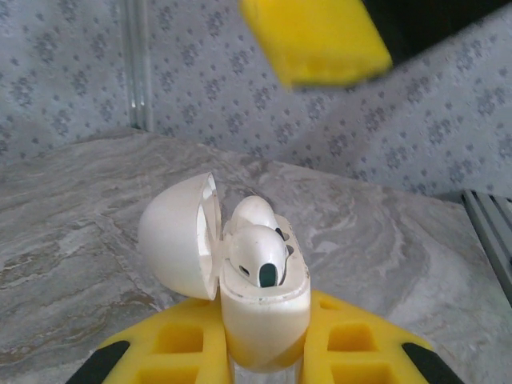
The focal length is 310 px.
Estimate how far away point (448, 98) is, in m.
0.526
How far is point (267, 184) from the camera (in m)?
0.524
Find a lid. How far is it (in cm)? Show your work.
Location: (180, 223)
Opposite edges: (179, 183), (179, 293)
Apparent size = 293 - 183 = 110 px
Real size: about 2.3 cm
Depth = focal length * real size / apparent size = 310 * 2.3 / 110 = 6.5 cm
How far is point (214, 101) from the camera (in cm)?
69.0
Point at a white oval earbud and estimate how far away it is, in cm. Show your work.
Location: (257, 252)
Opposite edges: (256, 225), (256, 286)
Apparent size = 286 - 225 = 61 px
Real size: about 1.3 cm
Depth = focal length * real size / apparent size = 310 * 1.3 / 61 = 6.6 cm
